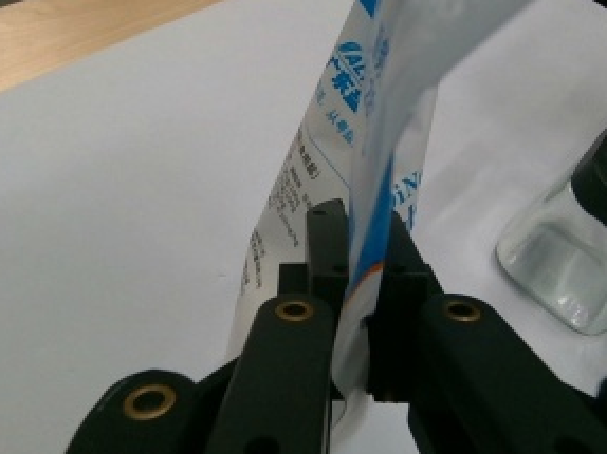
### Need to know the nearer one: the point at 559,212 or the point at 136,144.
The point at 559,212.

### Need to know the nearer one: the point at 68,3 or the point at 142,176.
The point at 142,176.

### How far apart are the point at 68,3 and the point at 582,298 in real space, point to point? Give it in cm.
38.4 centimeters.

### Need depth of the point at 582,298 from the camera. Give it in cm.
22.9 centimeters.

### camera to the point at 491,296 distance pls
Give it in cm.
24.8 centimeters.

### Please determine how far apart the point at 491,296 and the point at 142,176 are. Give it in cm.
19.7 centimeters.

